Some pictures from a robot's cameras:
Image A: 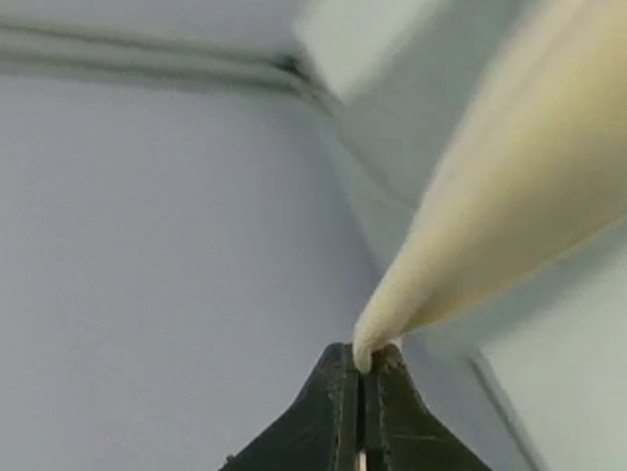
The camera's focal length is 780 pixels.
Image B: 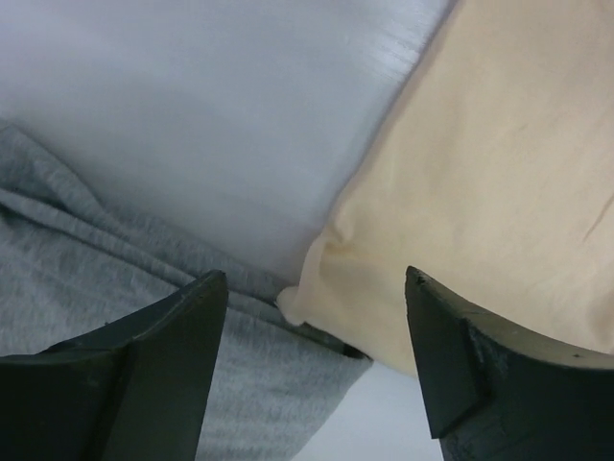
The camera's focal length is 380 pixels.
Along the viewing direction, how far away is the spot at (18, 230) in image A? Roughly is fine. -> 20 inches.
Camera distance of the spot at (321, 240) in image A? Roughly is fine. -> 25 inches.
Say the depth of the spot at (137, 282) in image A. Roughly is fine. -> 20 inches.
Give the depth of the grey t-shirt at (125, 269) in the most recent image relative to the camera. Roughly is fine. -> 6 inches.
